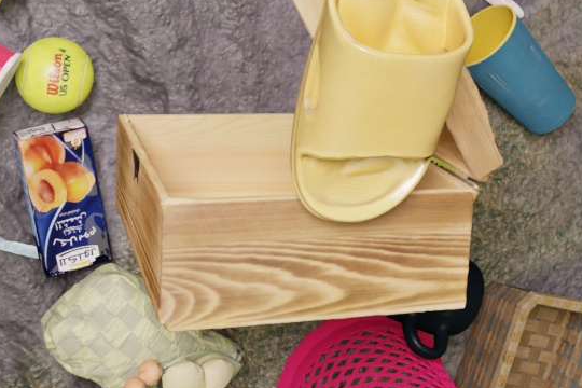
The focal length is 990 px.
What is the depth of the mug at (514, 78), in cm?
96.6
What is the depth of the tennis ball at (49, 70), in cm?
84.4
